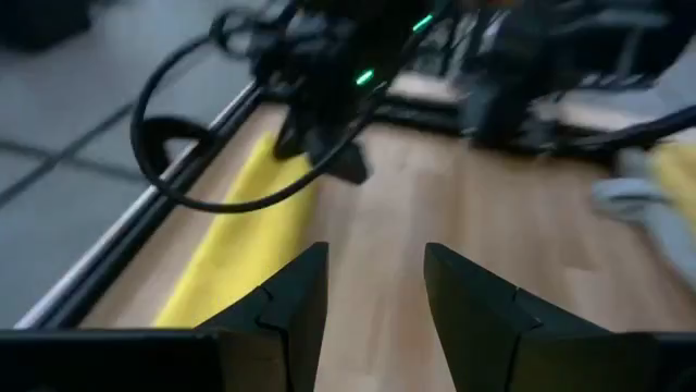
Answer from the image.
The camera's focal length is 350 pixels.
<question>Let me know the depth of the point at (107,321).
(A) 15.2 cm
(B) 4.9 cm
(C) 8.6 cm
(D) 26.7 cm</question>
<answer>(D)</answer>
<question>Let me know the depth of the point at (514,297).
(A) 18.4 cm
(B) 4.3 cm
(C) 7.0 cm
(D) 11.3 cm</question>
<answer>(C)</answer>
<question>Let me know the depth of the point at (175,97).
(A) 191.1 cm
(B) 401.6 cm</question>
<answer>(A)</answer>
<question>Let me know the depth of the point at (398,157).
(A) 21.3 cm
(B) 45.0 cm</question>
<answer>(B)</answer>
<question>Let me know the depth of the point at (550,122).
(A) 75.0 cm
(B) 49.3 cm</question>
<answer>(B)</answer>
